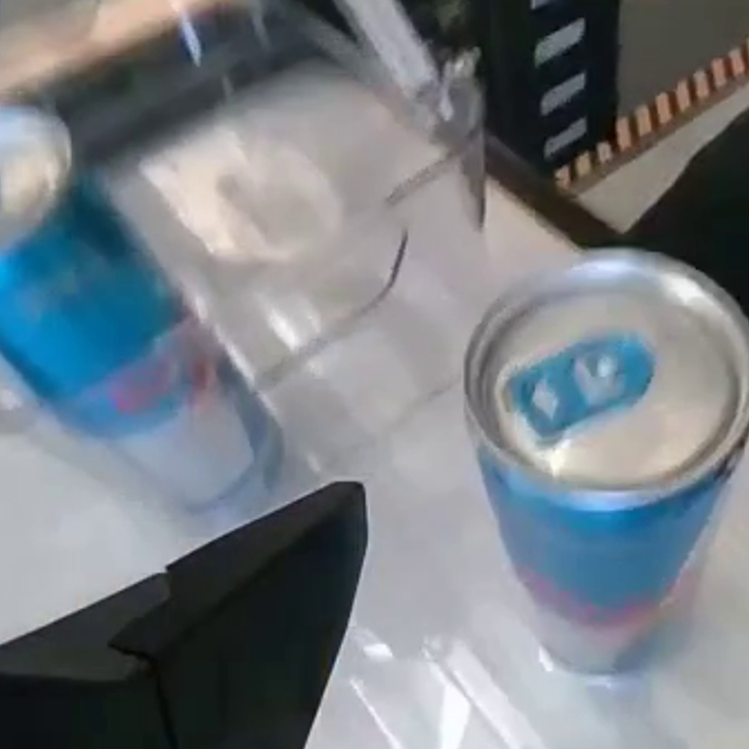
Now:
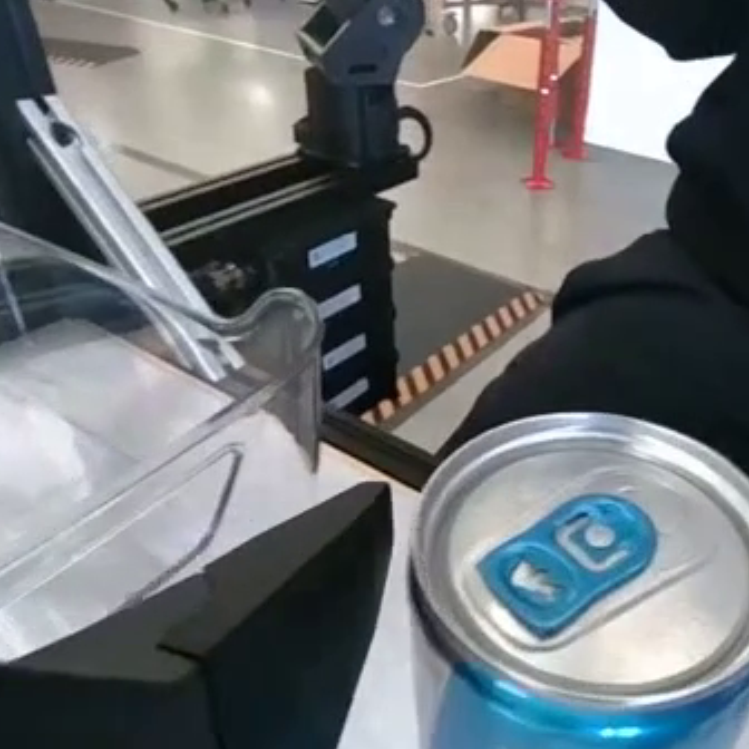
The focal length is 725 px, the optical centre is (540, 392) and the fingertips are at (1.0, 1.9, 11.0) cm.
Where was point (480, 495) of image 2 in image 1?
[526, 322]
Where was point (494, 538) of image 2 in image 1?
[526, 360]
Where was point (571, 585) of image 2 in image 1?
[577, 406]
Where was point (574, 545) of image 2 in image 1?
[583, 371]
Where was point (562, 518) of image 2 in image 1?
[579, 350]
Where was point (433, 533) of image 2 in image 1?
[484, 352]
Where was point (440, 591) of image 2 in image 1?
[478, 394]
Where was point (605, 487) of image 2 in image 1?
[619, 328]
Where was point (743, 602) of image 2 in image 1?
[712, 423]
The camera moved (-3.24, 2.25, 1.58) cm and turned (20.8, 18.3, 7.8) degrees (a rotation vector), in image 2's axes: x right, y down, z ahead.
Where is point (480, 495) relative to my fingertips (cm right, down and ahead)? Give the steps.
Match in image 1: (526, 322)
Lens distortion: small
Without the rotation = (526, 322) rotated by (-20.8, -18.3, -7.8) degrees = (287, 616)
Parallax in x = 287 - 480 = -193 px
Pixels from centre = 287 - 540 = -253 px
Depth = (focal length · move right - pixels from centre · move ahead) / parallax = (725 · (-3.24) - (-253) · 1.58) / (-193) = (-2349 - (-399.74)) / (-193) = -1949.26 / (-193) = 10.1 cm
Right of the camera = (x - centre x) · depth / focal length = (480 - 540) · 10.1 / 725 = -0.8 cm
Down from the camera = (y - centre y) · depth / focal length = (495 - 392) · 10.1 / 725 = 1.4 cm
Offset = (right, down, depth) - fingertips = (-0.8, 1.4, 10.1) - (1.0, 1.9, 11.0) = (-1.8, -0.5, -0.9) cm
Is that point where the fingertips would close? yes
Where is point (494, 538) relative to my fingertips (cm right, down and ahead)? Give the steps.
Match in image 1: (526, 360)
Lens distortion: small
Without the rotation = (526, 360) rotated by (-20.8, -18.3, -7.8) degrees = (290, 660)
Parallax in x = 290 - 494 = -204 px
Pixels from centre = 290 - 540 = -250 px
Depth = (focal length · move right - pixels from centre · move ahead) / parallax = (725 · (-3.24) - (-250) · 1.58) / (-204) = (-2349 - (-395)) / (-204) = -1954 / (-204) = 9.6 cm
Right of the camera = (x - centre x) · depth / focal length = (494 - 540) · 9.6 / 725 = -0.6 cm
Down from the camera = (y - centre y) · depth / focal length = (538 - 392) · 9.6 / 725 = 1.9 cm
Offset = (right, down, depth) - fingertips = (-0.6, 1.9, 9.6) - (1.0, 1.9, 11.0) = (-1.6, 0.0, -1.4) cm
Is that point where the fingertips would close? yes
